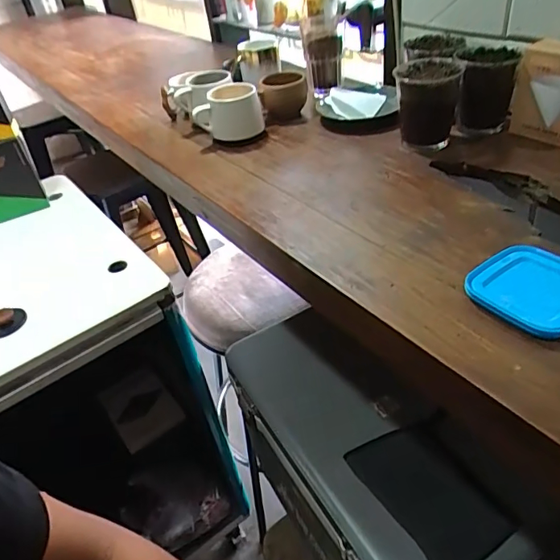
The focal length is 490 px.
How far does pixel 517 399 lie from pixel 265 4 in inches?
43.39

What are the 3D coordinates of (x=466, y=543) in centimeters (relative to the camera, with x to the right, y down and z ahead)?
(21.0, 29.7, 55.2)

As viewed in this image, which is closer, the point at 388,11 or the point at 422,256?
the point at 422,256

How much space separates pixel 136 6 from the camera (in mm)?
1984

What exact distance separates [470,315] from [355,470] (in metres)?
0.30

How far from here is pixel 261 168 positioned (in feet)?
2.40

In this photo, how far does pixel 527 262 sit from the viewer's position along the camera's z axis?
1.557 feet

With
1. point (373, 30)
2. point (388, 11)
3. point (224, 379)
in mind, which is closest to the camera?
point (388, 11)

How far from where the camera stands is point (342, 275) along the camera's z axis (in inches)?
19.88

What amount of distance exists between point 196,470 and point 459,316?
98.6 centimetres

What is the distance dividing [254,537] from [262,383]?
87.3cm

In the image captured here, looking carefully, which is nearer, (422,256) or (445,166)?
(422,256)

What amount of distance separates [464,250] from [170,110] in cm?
63.2

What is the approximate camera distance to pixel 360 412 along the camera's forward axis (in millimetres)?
688

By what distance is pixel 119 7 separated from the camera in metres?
2.07

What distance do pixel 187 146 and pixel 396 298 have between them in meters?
0.50

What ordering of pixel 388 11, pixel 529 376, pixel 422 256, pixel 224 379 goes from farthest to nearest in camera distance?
pixel 224 379
pixel 388 11
pixel 422 256
pixel 529 376

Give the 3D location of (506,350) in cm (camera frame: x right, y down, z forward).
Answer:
(18.7, 5.8, 40.5)

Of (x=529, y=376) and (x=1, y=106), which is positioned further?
(x=1, y=106)

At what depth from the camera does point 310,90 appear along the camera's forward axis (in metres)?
0.89

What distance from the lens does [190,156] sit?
2.593 feet

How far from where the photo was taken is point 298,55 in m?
1.27

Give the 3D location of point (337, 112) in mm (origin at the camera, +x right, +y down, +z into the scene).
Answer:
(96, -279, 816)
